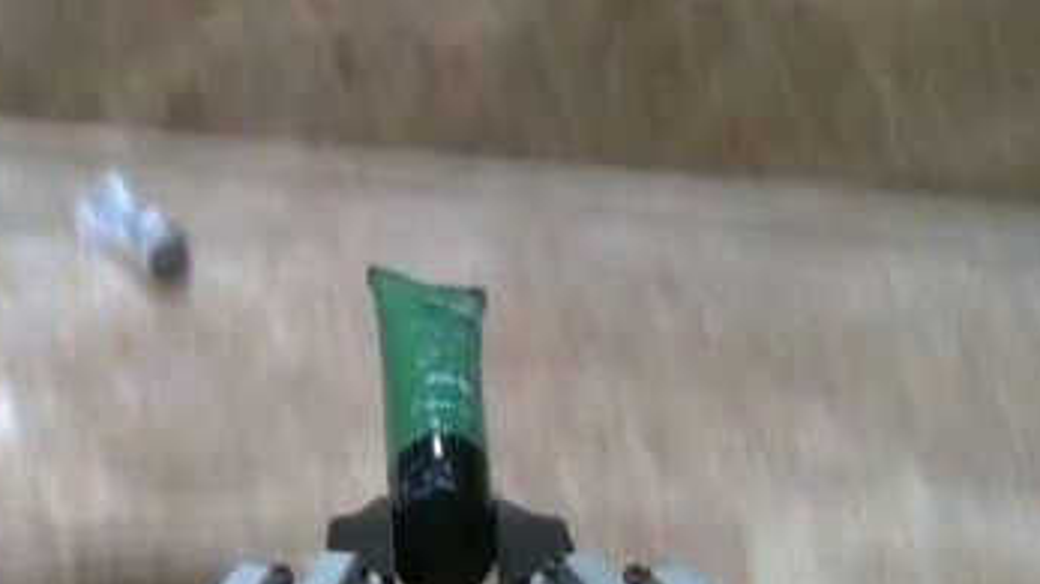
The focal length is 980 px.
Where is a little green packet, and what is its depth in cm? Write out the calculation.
Position in the image: (430, 363)
Edge pixels: (388, 436), (483, 427)
Apparent size = sqrt((483 - 388)^2 + (436 - 427)^2) = 95 px
True size: about 2.2 cm
Distance = focal length * true size / apparent size = 980 * 2.2 / 95 = 22.7 cm
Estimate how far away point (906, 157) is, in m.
0.607
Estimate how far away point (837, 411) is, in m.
0.422
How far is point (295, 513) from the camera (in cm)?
35.7
